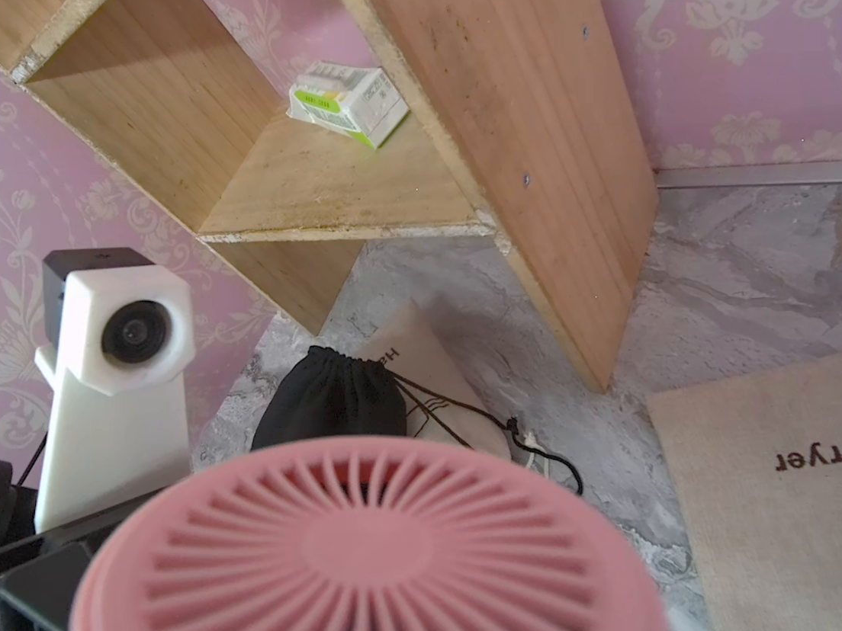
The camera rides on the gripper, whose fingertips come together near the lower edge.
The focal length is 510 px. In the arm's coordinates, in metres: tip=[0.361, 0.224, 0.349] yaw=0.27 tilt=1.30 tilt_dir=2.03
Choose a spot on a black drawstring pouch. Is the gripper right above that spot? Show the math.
Black drawstring pouch: pixel (327, 401)
Spot straight below the gripper: (362, 600)
Offset right in the picture ≈ -0.164 m
Offset up in the picture ≈ 0.214 m
Picture right, in the arm's axes = (cos(yaw), sin(yaw)) = (cos(0.27), sin(0.27)) = (0.964, 0.267)
Picture up, in the arm's axes = (-sin(yaw), cos(yaw)) = (-0.267, 0.964)
Move = offset right × picture right + offset up × picture up = -0.164 × (0.964, 0.267) + 0.214 × (-0.267, 0.964) = (-0.215, 0.163) m
New position = tip + move = (0.361, 0.224) + (-0.215, 0.163) = (0.146, 0.387) m
Length of the move = √((-0.215)² + 0.163²) = 0.270 m
Lined up (within 0.02 m)? 0.270 ≥ 0.02, so no
